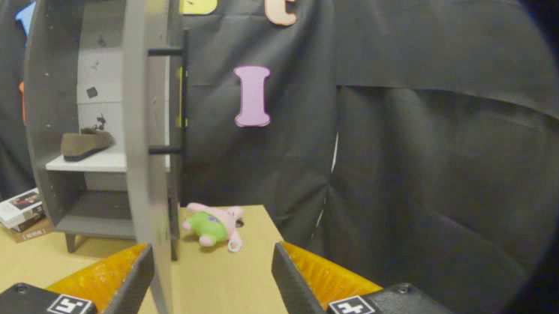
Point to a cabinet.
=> (x=48, y=105)
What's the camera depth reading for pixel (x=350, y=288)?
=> ~97 mm
